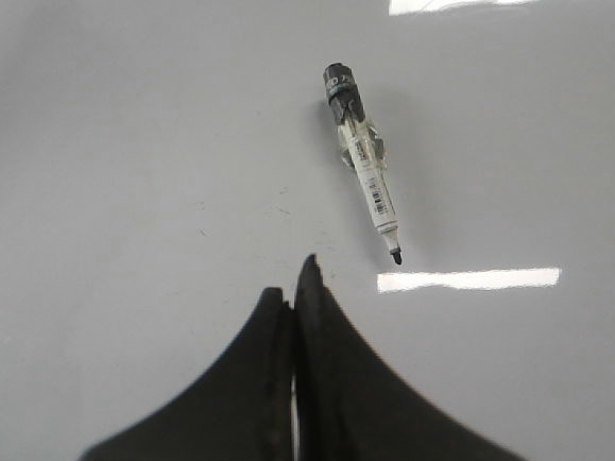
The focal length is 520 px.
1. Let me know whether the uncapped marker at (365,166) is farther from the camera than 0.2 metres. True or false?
True
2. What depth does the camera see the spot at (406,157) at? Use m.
Roughly 0.354 metres
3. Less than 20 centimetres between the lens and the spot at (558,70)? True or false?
False
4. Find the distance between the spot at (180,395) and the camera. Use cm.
Roughly 7.6 centimetres
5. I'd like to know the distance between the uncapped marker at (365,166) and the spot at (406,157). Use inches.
Roughly 1.6 inches
